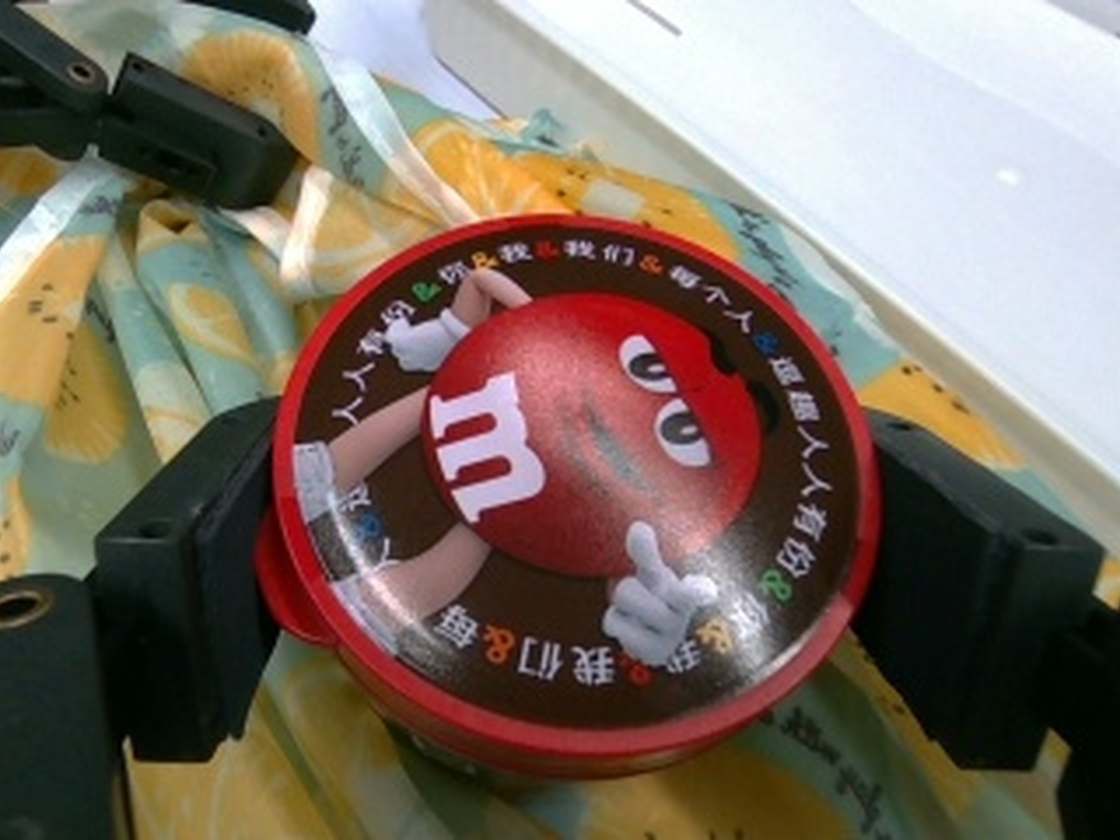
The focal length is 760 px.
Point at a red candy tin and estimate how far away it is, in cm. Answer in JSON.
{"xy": [568, 551], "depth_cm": 8.0}
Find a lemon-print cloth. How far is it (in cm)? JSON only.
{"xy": [19, 313], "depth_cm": 12.5}
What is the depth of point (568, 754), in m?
0.072
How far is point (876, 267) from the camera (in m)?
0.191
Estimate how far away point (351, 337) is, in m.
0.092
